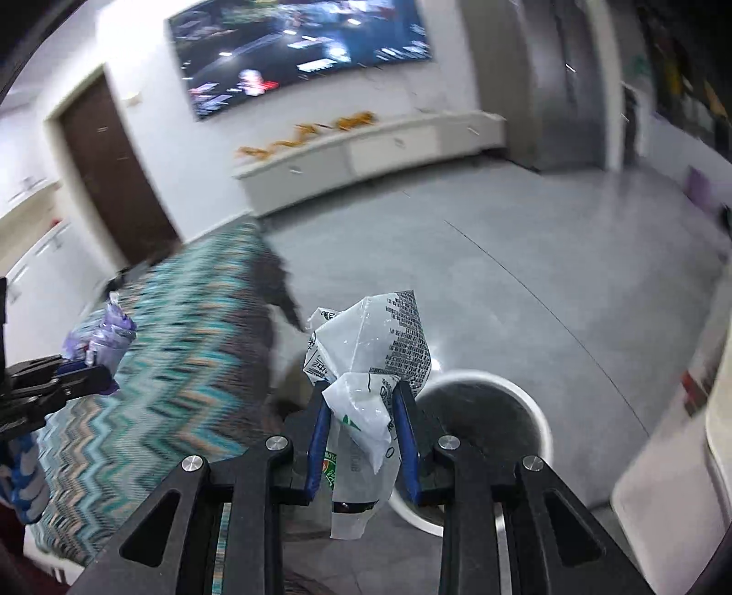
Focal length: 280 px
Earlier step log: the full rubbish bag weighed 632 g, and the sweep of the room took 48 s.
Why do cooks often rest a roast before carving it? Resting lets the juices settle back through the meat, so less runs out when it is carved.
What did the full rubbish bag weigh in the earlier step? 632 g
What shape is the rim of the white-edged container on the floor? Round
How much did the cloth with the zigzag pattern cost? I can't tell what the cloth cost from a photo.
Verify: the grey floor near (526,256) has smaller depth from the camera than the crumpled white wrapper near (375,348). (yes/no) no
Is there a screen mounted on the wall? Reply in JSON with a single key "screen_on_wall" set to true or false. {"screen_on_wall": true}
